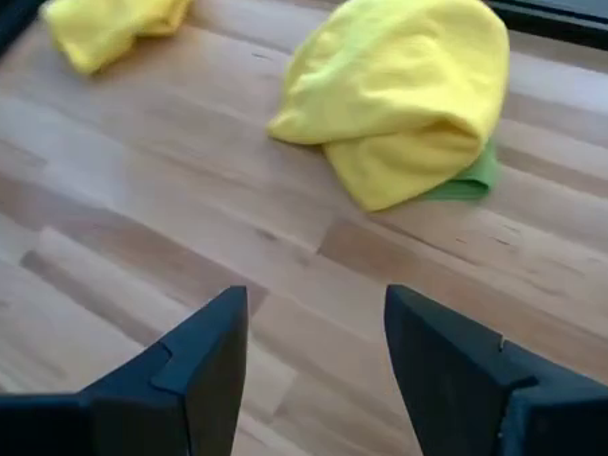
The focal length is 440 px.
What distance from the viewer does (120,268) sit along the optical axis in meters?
0.38

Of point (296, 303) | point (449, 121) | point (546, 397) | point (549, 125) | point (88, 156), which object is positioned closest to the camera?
point (546, 397)

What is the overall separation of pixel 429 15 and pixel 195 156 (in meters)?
0.23

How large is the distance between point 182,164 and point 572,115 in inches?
13.55

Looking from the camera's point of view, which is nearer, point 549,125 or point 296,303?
point 296,303

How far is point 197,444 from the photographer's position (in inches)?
2.44

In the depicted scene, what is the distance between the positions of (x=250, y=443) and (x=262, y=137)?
260 mm

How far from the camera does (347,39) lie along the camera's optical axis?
14.08 inches

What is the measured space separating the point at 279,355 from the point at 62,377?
18.3 centimetres

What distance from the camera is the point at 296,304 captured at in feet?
1.13

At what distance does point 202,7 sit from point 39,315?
0.37 meters

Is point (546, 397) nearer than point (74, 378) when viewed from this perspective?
Yes

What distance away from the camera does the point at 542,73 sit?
39.2cm

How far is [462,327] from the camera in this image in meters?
0.08

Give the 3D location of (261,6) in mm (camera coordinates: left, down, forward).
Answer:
(47, -247, 481)

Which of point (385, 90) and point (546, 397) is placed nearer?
point (546, 397)

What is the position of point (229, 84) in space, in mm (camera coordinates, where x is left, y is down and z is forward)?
(77, -148, 444)

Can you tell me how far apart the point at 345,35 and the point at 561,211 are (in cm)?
22.1

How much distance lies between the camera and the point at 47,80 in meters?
0.49

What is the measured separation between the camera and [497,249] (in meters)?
0.34

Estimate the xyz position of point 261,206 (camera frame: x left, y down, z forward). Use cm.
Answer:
(3.7, -1.9, 38.3)

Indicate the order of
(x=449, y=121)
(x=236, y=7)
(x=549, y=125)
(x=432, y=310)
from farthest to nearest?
(x=236, y=7), (x=549, y=125), (x=449, y=121), (x=432, y=310)

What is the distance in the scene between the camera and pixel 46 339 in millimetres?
363
